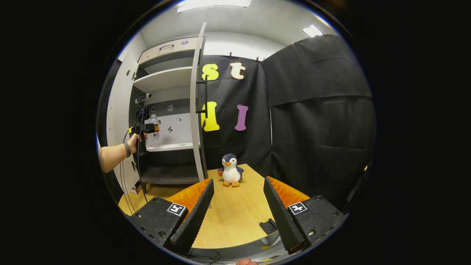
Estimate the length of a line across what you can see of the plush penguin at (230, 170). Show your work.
Real size ≈ 12.9 cm
Edge pixels: (222, 167), (242, 174)
Apparent size = √((242 − 222)² + (174 − 167)²) = 21 px
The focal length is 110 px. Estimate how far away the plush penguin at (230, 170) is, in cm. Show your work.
Distance = focal length × real size ÷ apparent size = 110 × 12.9 ÷ 21 = 67.6 cm
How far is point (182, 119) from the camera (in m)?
0.674
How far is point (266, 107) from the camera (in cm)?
121.2
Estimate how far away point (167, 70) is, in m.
0.324
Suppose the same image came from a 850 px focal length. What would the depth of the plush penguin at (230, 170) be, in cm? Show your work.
Distance = focal length × real size ÷ apparent size = 850 × 12.9 ÷ 21 = 522.1 cm
